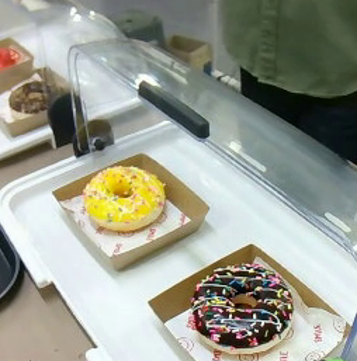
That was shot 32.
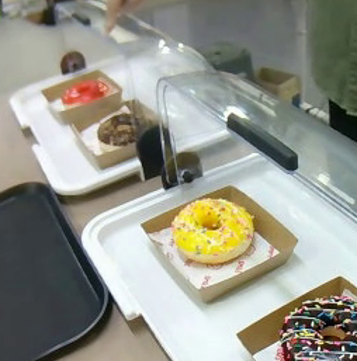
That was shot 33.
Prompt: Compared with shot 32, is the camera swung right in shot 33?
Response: no

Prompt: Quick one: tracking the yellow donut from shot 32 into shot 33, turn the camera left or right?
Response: right

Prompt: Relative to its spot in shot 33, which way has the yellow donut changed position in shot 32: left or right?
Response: left

